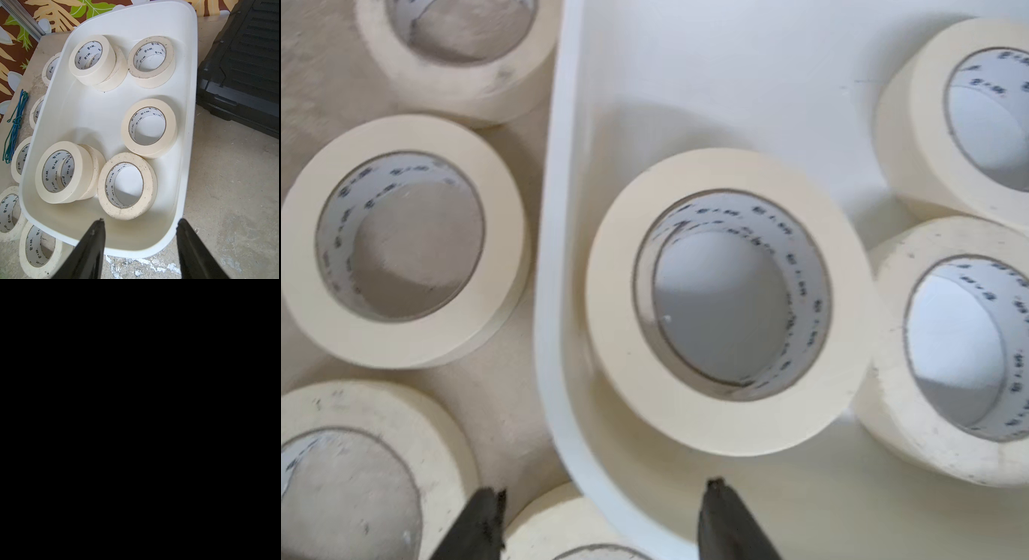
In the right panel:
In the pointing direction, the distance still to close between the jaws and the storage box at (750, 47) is 10.5 in.
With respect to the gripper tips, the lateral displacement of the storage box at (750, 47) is 3.5 in right.
